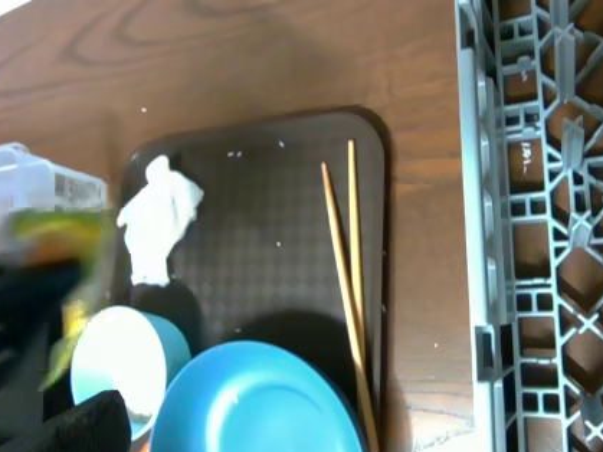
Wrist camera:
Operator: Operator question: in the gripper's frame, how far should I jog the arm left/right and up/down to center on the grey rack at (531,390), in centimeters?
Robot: To line the gripper up with the grey rack at (531,390) in its own frame, it should move 10.6 cm right and 14.1 cm down.
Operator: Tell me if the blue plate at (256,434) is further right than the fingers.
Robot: No
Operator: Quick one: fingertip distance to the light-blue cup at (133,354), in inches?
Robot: The light-blue cup at (133,354) lies roughly 17.2 in from the fingertips.
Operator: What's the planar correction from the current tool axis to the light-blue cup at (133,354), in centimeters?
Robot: To line the gripper up with the light-blue cup at (133,354) in its own frame, it should move 23.8 cm left and 20.7 cm down.
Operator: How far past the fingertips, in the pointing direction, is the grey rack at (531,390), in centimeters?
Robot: The approach-axis offset between the TCP and the grey rack at (531,390) is 17.7 cm.
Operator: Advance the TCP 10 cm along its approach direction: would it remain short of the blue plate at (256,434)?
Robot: Yes
